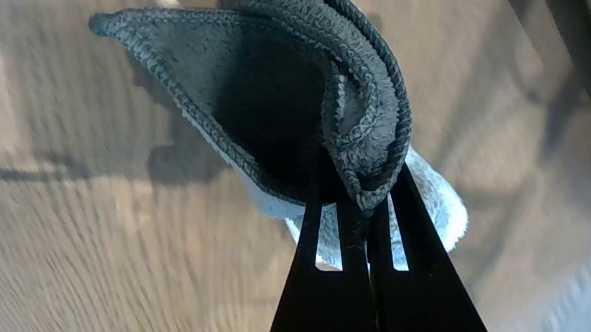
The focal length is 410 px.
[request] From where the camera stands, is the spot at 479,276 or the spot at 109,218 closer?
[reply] the spot at 109,218
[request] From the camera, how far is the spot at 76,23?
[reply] 17.1 cm
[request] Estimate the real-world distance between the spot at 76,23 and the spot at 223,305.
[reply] 19.9 cm
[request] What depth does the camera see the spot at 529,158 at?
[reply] 28.4 cm
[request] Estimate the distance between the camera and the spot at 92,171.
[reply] 20.8 cm
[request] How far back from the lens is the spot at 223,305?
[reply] 28.8 cm
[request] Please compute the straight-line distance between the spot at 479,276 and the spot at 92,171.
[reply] 31.4 cm
